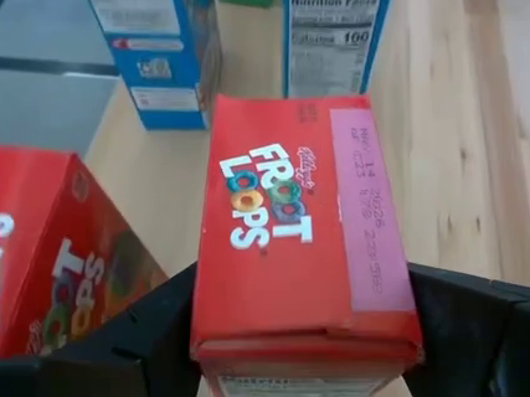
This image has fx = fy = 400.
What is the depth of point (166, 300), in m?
0.08
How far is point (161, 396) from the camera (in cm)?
6.8
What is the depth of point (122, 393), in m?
0.05
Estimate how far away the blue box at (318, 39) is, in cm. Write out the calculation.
True size ≈ 4.1 cm
Endpoints: (284, 39), (379, 39)
Apparent size = 379 − 284 = 95 px
Distance = focal length × true size / apparent size = 400 × 4.1 / 95 = 17.3 cm
